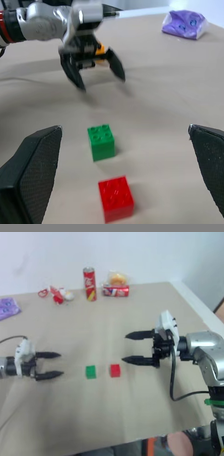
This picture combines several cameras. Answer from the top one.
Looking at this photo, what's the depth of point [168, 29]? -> 64 cm
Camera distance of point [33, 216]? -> 6 cm
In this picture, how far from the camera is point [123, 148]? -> 26 cm
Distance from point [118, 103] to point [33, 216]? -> 28 cm
